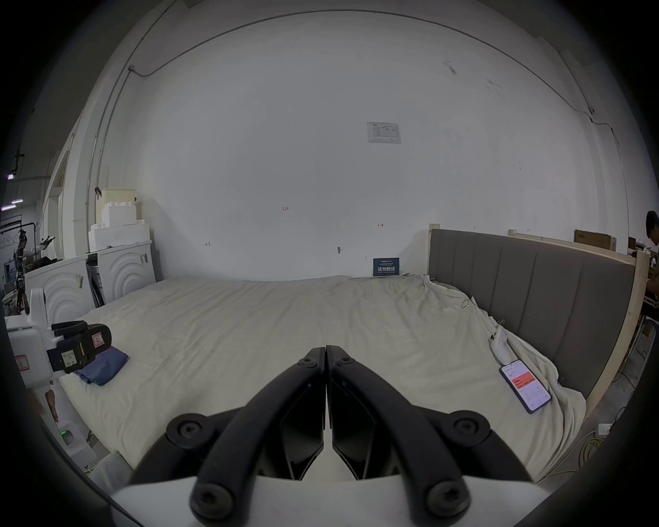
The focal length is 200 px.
Which is farther out, the spot at 367,393 or the spot at 265,206? Answer in a sentence.
The spot at 265,206 is more distant.

Which is farther out, the spot at 425,387 or the spot at 441,154? Answer in a sentence.
The spot at 441,154 is more distant.

Report the depth value at the spot at 466,196. A rough figure will do. Answer in a sentence.
It's about 113cm away.

Kindly provide the distance between the spot at 411,234 and the spot at 466,196. A rough figure will do. Tell me briefly.
Estimated: 53cm.

what is distance of the spot at 232,214 to the camera
A rough figure will do. Answer in a sentence.
The depth is 123cm.

